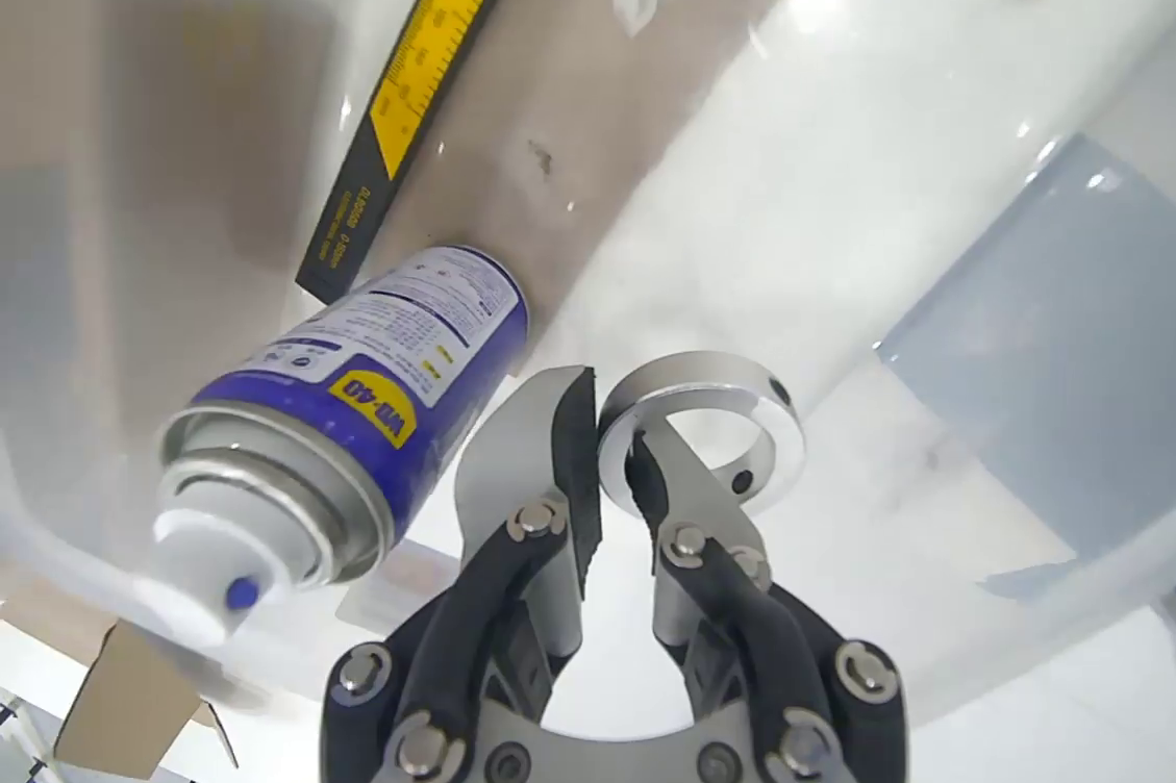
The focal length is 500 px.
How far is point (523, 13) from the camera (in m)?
0.12
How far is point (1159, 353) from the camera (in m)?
0.15
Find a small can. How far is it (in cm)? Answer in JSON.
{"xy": [298, 466], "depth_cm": 7.7}
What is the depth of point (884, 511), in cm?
19.8
